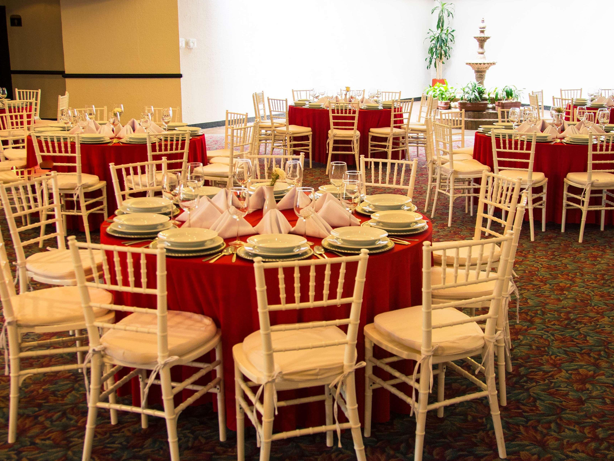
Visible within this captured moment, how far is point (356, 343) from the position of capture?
82.9 inches

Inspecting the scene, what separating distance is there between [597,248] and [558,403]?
281 centimetres

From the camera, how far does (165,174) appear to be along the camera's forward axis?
3.19 meters

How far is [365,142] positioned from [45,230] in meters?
4.80

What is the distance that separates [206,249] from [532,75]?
16720 mm

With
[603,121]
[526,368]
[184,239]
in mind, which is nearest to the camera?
[184,239]

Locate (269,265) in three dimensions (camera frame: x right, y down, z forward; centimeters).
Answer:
(-12, 11, 188)

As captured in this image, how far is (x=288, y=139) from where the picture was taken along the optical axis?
325 inches

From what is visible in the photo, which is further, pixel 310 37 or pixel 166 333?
pixel 310 37

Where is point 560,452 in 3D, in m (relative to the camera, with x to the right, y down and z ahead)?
(1.07, 0.93, 2.45)

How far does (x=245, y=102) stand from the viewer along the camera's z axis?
1305 centimetres

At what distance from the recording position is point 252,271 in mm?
2340

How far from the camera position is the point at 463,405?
2838 mm

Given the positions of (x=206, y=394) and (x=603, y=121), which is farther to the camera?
(x=603, y=121)

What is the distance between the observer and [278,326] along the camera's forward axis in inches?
81.2

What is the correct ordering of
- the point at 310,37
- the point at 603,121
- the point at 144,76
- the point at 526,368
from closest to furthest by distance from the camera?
the point at 526,368 → the point at 603,121 → the point at 144,76 → the point at 310,37

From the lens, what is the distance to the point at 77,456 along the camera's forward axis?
7.96 feet

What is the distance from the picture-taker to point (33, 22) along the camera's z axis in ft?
43.0

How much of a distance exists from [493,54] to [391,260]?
16.9m

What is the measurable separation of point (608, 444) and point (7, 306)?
8.49 ft

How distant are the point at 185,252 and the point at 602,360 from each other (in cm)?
236

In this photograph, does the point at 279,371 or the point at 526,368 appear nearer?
the point at 279,371

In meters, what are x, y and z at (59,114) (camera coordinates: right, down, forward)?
(-3.12, -1.46, 7.47)
